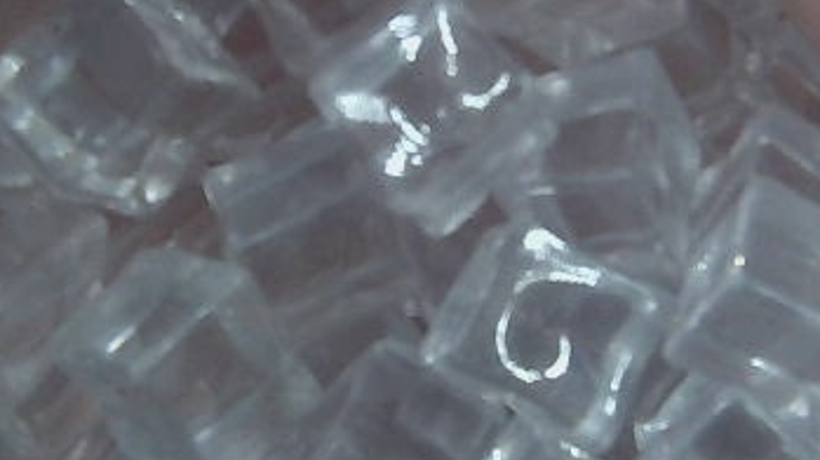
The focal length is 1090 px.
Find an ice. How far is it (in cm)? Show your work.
Pixel: (111, 88)
Edges: (39, 170), (189, 8)
Span in pixels = sqrt((189 - 39)^2 + (170 - 8)^2) = 221 px
Real span ≈ 2.7 cm
Distance = focal length * real span / span in pixels = 1090 * 2.7 / 221 = 13.3 cm
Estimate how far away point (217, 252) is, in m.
0.143
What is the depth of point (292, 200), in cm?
14.1
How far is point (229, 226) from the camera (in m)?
0.143
